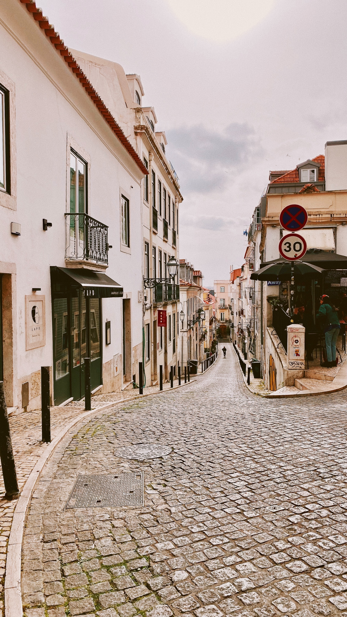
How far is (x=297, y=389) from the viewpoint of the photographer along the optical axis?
9047 millimetres

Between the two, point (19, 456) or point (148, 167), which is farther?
point (148, 167)

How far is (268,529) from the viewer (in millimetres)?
3293

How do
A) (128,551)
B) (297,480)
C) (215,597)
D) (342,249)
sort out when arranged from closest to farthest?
(215,597) → (128,551) → (297,480) → (342,249)

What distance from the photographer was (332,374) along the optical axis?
29.8 ft

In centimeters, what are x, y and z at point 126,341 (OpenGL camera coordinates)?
(-166, -117, -1512)

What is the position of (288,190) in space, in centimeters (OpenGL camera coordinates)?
(707, 727, -2612)

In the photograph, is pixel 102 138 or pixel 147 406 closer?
pixel 147 406

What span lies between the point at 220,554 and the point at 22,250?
5382mm

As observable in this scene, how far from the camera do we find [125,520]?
137 inches

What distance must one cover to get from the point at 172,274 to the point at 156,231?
2.21 m

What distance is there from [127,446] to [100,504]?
1.60 m

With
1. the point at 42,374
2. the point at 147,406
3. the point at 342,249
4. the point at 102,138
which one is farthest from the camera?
the point at 342,249

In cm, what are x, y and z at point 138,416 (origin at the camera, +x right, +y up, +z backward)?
(-61, -187, -733)

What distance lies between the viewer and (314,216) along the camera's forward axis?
55.9 feet

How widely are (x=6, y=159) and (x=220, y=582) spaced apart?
6.11 metres

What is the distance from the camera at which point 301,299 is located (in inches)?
606

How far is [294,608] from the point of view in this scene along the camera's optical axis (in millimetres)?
2438

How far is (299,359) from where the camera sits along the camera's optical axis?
9.42 metres

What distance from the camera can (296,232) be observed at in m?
17.8

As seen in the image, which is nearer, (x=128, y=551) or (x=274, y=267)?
(x=128, y=551)

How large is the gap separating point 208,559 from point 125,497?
119 cm

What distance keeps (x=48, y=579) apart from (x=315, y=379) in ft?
24.9
